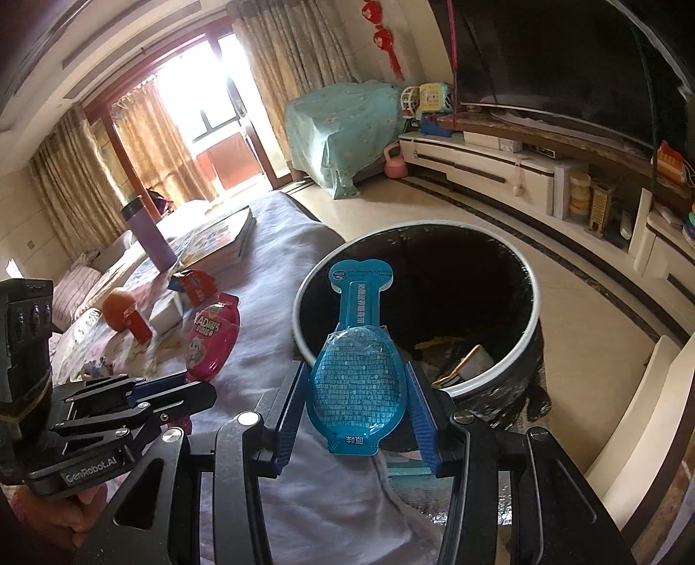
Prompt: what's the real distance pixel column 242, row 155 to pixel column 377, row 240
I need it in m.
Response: ~3.672 m

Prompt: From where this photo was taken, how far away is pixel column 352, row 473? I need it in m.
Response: ~0.160 m

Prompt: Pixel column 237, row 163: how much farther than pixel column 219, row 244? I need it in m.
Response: ~2.671 m

